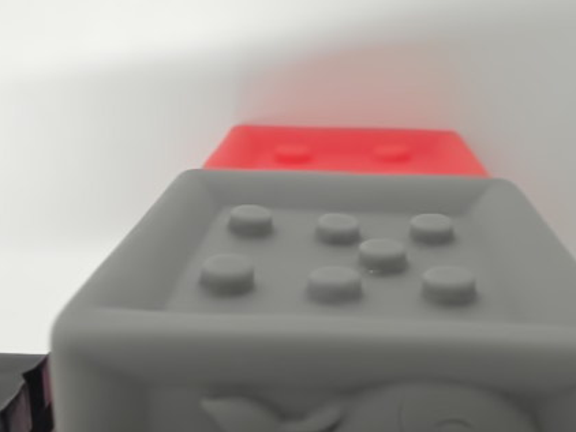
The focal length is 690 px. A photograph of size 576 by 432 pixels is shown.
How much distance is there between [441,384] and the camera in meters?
0.065

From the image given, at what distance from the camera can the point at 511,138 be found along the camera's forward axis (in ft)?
0.533

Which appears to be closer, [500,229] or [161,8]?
[500,229]

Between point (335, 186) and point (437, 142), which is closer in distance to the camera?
point (335, 186)

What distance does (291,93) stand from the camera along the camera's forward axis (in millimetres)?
164

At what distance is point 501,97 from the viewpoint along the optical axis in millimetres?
159

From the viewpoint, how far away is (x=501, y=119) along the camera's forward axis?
16.1 centimetres

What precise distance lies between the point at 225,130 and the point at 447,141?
0.053 m

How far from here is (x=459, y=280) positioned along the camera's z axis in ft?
0.241

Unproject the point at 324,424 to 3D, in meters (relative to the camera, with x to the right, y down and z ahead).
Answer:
(0.004, 0.020, 0.068)

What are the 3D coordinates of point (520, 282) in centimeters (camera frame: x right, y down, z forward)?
(2.6, 0.8, 7.6)

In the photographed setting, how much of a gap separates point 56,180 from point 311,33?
73 millimetres

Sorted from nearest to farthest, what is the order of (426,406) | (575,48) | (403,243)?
(426,406) < (403,243) < (575,48)

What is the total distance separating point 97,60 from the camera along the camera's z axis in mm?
165

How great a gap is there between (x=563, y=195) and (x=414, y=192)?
8.2cm

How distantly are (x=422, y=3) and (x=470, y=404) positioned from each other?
0.112m

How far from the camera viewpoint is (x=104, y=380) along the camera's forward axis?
0.068 metres

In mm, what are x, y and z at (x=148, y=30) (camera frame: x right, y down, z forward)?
(-32, -43, 162)

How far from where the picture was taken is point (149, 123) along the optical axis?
0.169 meters

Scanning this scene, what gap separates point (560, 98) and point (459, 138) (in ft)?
0.085

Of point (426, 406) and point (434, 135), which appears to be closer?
point (426, 406)

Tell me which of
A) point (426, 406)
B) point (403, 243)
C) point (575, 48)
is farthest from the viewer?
point (575, 48)
